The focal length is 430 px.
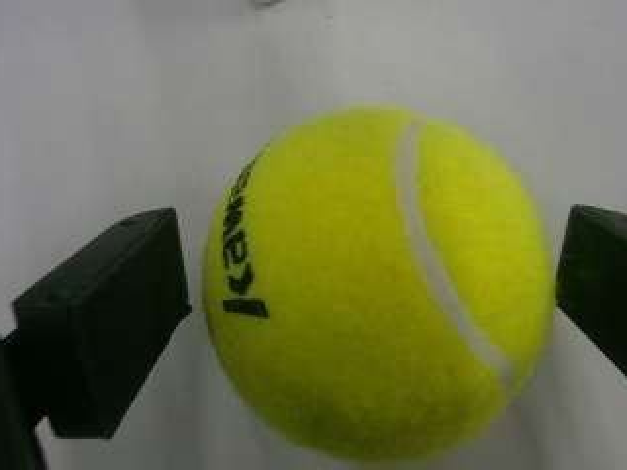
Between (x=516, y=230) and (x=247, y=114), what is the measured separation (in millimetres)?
90

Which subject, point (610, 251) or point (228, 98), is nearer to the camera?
point (610, 251)

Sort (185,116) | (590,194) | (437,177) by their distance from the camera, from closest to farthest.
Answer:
(437,177), (590,194), (185,116)

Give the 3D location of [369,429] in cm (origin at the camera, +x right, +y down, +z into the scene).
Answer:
(0.8, 2.9, 6.3)

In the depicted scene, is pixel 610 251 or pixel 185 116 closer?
pixel 610 251

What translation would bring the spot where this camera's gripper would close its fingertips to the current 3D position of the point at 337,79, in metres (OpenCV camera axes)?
(-0.009, -0.053, 0.016)

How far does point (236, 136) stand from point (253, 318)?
0.08m

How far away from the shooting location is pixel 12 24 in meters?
0.15

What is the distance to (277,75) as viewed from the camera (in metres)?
0.13

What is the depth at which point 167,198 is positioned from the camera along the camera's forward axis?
131mm

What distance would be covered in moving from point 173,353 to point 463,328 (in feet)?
0.30

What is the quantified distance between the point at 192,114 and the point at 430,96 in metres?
0.07

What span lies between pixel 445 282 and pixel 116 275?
53 mm

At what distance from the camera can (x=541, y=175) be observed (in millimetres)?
115

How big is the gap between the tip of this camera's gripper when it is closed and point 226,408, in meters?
0.06

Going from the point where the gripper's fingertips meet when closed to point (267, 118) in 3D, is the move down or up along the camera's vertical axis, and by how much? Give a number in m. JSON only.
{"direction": "up", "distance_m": 0.041}

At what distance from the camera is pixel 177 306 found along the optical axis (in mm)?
94

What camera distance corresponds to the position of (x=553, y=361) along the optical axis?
0.359 feet

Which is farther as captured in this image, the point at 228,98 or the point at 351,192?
the point at 228,98

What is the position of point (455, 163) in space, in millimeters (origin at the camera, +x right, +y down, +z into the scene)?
(22, -11, 66)

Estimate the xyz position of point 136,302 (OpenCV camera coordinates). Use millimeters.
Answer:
(-32, 12, 78)

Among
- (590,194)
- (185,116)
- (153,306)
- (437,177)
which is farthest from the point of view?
(185,116)

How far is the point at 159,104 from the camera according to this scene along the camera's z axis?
0.442ft

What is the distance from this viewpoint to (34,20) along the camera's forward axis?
14.5 cm

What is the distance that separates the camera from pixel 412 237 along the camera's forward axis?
61 mm

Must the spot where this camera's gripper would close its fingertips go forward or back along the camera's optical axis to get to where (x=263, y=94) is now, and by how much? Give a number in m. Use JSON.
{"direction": "forward", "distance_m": 0.019}

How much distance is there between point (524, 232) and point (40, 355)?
0.07 metres
